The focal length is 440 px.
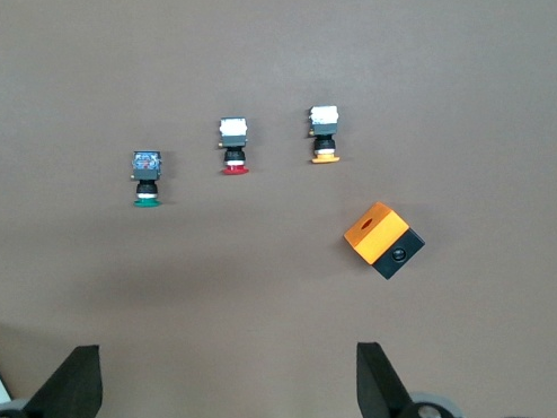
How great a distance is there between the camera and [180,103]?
24.01 inches

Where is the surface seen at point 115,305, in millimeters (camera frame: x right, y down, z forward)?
(-250, 147, 660)

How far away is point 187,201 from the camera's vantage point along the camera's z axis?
636 millimetres

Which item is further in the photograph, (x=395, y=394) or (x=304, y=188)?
(x=304, y=188)

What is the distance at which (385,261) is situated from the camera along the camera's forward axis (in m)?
0.586

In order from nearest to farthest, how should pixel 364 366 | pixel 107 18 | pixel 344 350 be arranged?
pixel 364 366
pixel 107 18
pixel 344 350

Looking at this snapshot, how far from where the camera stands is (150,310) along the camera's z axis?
2.177 ft

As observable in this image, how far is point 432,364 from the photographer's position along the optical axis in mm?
698

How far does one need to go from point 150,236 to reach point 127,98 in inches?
7.97

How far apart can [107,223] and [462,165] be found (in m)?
0.527

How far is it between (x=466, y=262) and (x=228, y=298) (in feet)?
1.187

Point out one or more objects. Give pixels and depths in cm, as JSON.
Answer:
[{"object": "yellow button", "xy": [324, 135], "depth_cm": 60.6}]

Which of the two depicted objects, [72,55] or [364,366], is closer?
[364,366]

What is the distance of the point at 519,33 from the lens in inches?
24.02

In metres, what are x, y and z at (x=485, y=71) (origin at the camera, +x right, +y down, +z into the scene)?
(0.291, -0.193, 0.618)

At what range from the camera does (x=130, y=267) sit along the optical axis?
25.58 inches

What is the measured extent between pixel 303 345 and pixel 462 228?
11.67 inches

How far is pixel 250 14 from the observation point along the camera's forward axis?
1.941ft
